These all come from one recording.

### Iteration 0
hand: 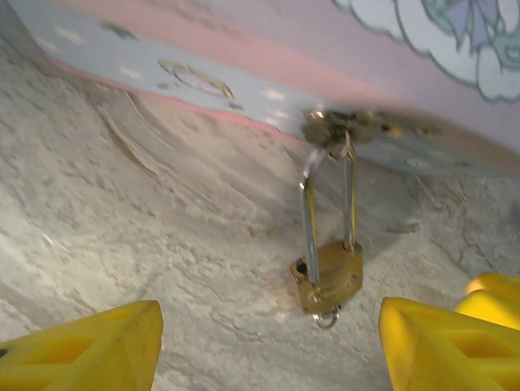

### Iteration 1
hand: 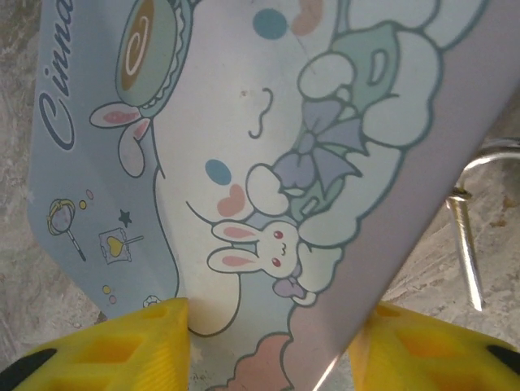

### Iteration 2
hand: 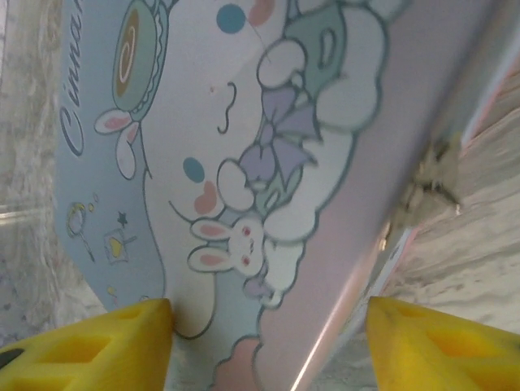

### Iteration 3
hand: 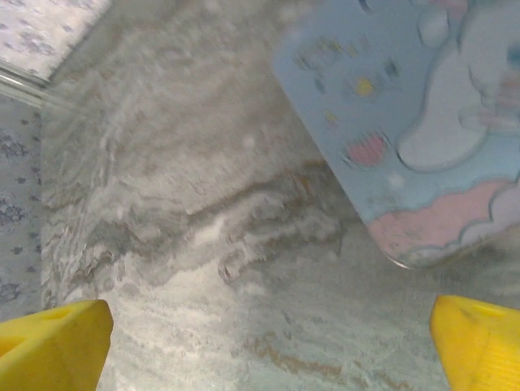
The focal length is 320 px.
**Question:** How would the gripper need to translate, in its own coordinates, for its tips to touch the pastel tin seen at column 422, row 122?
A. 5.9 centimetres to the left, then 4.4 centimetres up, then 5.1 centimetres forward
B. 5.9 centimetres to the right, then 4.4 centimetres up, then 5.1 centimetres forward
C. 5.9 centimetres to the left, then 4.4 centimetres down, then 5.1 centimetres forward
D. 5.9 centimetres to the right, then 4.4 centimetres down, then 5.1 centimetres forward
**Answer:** B.

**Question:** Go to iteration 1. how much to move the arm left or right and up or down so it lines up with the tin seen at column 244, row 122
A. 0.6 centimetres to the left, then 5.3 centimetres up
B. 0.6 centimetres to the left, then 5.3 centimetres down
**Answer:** A.

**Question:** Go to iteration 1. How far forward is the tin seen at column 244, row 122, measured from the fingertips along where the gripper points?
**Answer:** 1.4 centimetres

